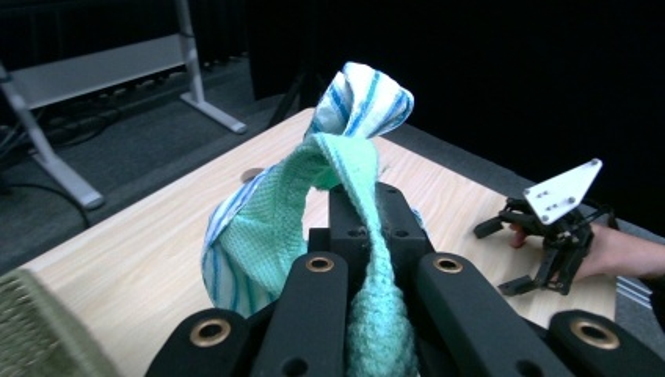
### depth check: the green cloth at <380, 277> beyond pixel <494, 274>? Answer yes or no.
No.

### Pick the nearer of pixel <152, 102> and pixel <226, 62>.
Pixel <152, 102>.

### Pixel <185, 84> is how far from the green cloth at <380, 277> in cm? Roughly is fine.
232 centimetres.

